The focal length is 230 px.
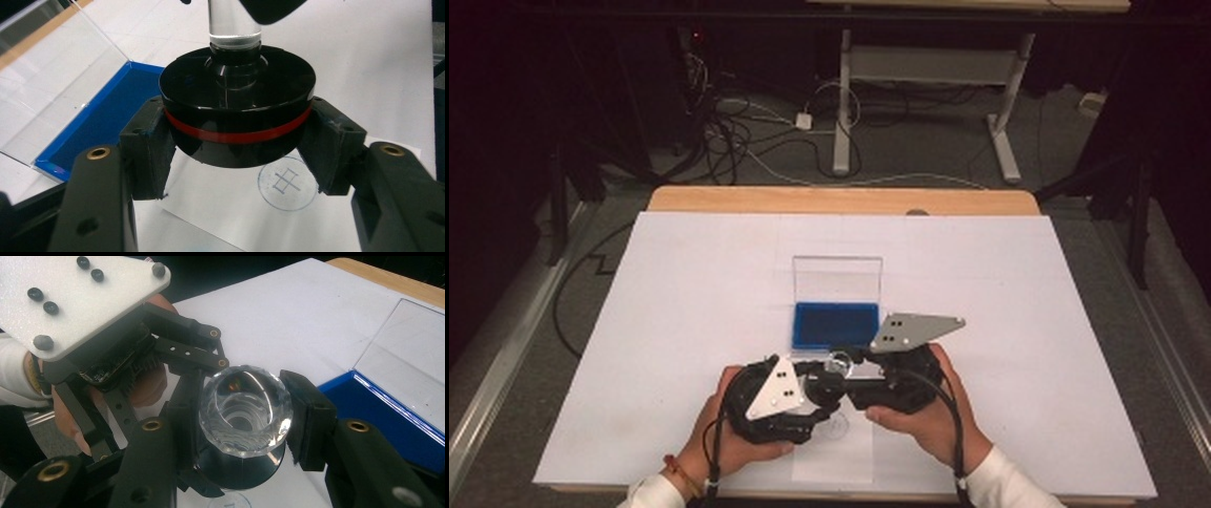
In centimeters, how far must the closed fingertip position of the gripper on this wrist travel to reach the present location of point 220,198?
7.6

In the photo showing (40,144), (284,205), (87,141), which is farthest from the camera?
(40,144)

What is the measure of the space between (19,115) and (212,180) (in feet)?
0.809

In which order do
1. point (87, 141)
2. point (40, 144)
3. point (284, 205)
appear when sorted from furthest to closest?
1. point (40, 144)
2. point (87, 141)
3. point (284, 205)

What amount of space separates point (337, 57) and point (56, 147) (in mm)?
269

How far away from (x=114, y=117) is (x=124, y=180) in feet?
0.530

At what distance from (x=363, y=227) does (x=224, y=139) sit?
0.048 meters

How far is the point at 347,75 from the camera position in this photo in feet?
0.664

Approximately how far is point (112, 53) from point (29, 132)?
133 millimetres

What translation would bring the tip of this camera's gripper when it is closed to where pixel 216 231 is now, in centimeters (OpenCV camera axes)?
(-0.9, 7.3, 4.0)

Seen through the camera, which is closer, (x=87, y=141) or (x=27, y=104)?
(x=87, y=141)

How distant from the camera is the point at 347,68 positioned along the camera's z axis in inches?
8.14

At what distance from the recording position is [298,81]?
0.075 m

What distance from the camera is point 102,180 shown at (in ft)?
0.193

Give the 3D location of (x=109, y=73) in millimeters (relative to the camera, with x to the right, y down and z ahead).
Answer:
(-136, -64, 272)

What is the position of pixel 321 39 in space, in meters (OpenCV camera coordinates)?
(0.103, -0.091, 0.237)

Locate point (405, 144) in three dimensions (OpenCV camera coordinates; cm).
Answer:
(12.7, 1.3, 15.7)

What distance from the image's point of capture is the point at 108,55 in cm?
29.5

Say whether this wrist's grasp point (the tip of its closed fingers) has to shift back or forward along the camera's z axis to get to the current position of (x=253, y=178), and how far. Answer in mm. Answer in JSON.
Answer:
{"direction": "forward", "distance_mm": 56}

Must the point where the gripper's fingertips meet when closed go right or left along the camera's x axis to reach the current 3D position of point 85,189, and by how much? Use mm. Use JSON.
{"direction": "left", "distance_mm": 38}

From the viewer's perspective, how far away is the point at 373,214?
0.063 meters

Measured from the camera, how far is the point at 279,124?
69 millimetres

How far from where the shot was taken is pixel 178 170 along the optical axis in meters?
0.178

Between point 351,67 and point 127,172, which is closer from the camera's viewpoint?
point 127,172

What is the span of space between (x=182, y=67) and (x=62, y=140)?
172 mm

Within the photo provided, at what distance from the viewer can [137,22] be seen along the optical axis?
331 millimetres

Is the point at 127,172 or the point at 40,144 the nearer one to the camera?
the point at 127,172
